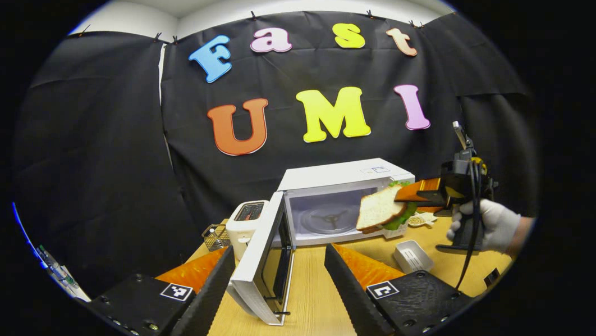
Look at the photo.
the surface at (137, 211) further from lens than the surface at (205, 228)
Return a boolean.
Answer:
false
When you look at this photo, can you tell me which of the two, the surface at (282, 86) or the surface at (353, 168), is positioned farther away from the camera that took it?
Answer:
the surface at (282, 86)
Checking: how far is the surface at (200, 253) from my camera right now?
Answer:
49.7 cm
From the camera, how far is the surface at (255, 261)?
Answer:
19.9 cm
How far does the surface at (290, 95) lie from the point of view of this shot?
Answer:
80.2 cm
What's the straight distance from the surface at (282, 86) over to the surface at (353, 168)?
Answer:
56.1 cm
